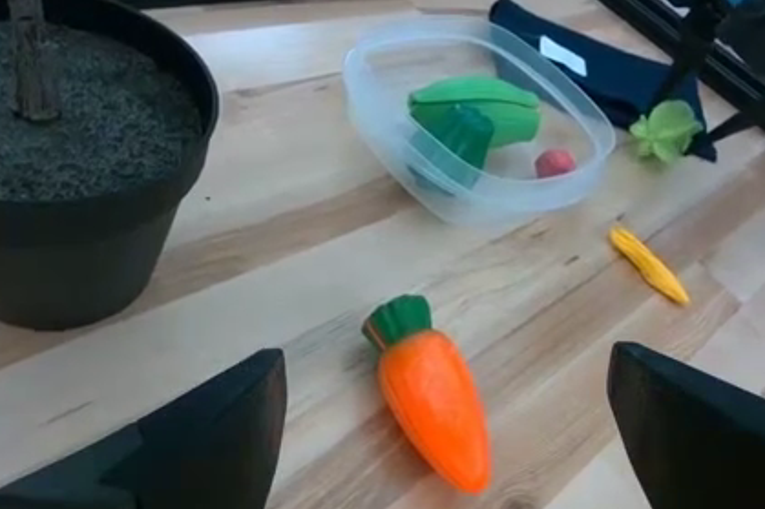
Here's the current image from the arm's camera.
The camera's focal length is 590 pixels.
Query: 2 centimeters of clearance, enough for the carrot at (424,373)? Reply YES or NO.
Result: NO
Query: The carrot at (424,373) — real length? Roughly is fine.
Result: 9 centimeters
